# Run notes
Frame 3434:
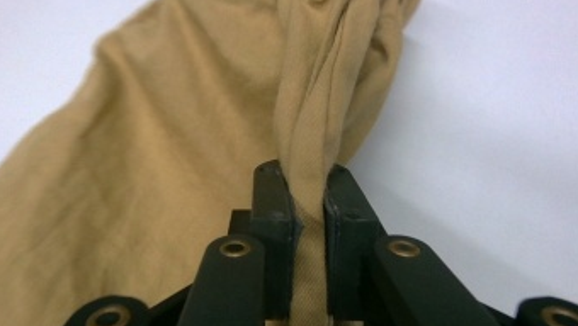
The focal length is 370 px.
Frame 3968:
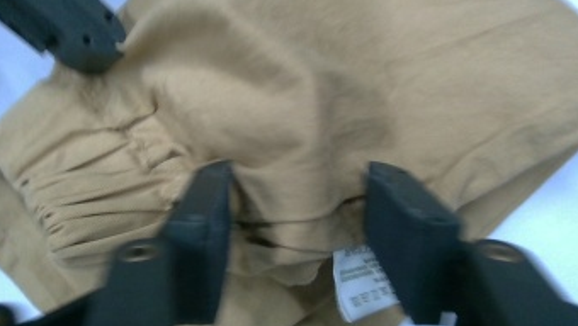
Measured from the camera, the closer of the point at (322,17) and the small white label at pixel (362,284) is the small white label at pixel (362,284).
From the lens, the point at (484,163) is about 0.127 metres away.
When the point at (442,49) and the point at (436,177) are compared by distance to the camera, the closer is the point at (436,177).
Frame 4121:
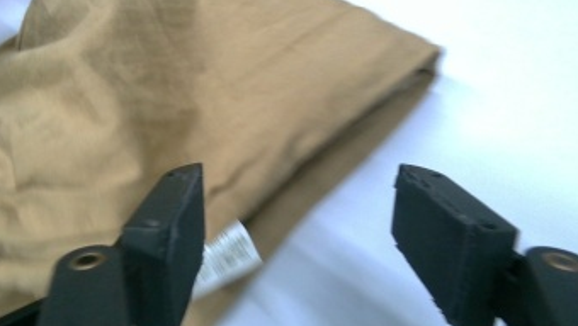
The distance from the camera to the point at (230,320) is 0.123 metres.
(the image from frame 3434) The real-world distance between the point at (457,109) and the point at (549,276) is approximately 0.062 metres.
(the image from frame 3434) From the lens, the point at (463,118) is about 0.139 metres away.
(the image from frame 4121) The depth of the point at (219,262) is 0.124 metres.
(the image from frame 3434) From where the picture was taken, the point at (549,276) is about 0.114 metres away.
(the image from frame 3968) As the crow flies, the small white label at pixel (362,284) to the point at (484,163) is 0.059 metres.
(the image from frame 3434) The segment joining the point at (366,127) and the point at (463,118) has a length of 0.038 metres.
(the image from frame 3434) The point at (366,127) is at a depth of 0.131 metres.
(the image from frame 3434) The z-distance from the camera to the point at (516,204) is 0.124 metres.
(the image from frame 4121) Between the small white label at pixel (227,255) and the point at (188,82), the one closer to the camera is the small white label at pixel (227,255).
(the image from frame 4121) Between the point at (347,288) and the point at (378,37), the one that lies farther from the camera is the point at (378,37).
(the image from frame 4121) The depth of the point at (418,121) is 0.152 metres.
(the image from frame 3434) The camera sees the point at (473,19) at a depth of 0.158 metres.
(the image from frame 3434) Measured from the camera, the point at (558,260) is 0.116 metres away.
